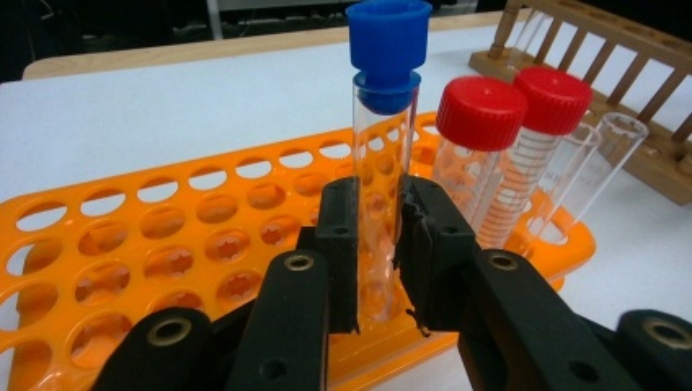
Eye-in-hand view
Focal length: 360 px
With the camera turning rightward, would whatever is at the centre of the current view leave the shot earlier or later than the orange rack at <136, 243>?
later

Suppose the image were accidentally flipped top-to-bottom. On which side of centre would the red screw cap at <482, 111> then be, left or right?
right

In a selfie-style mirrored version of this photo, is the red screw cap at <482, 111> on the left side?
yes

